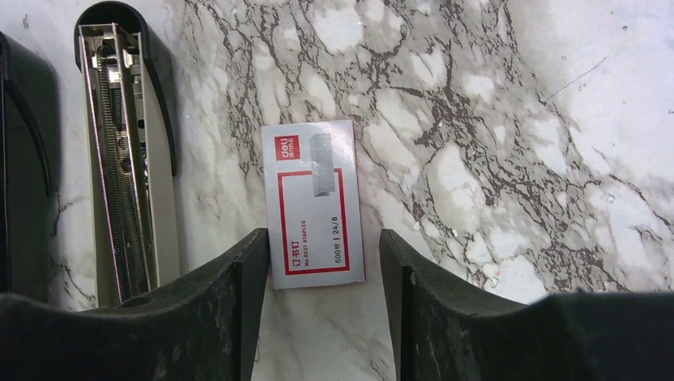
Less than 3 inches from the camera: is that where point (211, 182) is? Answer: no
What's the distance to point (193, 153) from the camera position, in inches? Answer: 6.1 inches
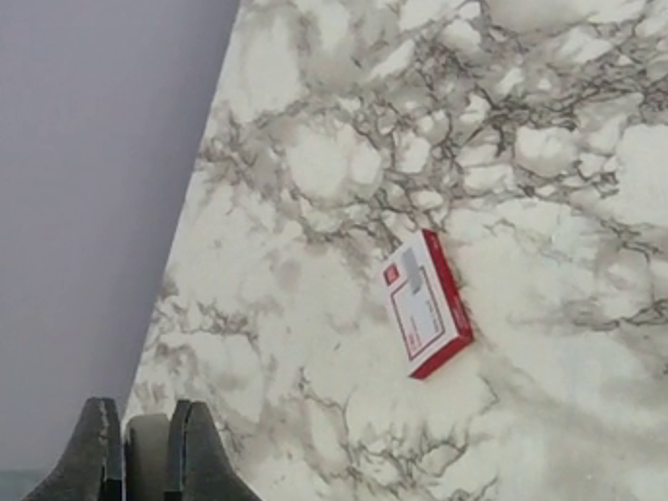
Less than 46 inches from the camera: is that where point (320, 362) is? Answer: yes
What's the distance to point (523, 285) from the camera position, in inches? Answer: 15.7 inches
